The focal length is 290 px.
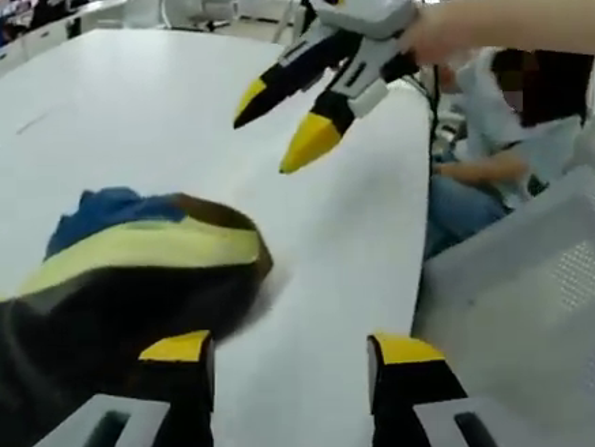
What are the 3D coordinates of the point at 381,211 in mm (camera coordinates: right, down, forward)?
(80, -11, 267)

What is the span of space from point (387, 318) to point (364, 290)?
27 mm

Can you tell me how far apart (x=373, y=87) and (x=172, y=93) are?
318 millimetres

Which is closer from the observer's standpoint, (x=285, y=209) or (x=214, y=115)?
(x=285, y=209)

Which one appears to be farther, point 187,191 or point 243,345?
point 187,191

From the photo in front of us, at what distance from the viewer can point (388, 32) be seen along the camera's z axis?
0.170m

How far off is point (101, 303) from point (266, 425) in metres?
0.115

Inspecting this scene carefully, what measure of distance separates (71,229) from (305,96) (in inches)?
14.31

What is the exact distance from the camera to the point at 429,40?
19.6 centimetres

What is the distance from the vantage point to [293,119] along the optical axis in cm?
35.6

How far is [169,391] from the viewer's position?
6.1 centimetres

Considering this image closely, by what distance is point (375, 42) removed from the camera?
18.8 centimetres

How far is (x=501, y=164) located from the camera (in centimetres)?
60.9

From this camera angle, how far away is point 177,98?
1.183 feet

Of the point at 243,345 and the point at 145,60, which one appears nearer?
the point at 243,345

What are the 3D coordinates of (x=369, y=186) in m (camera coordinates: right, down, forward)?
(0.074, -0.038, 0.290)

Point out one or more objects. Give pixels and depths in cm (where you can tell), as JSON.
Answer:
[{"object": "grey mesh chair", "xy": [550, 303]}, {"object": "person", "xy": [509, 112]}, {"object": "crumpled garment", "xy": [101, 289], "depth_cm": 12.6}, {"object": "white table", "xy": [115, 98], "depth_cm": 34.8}]

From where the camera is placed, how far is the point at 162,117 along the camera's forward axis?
0.322m
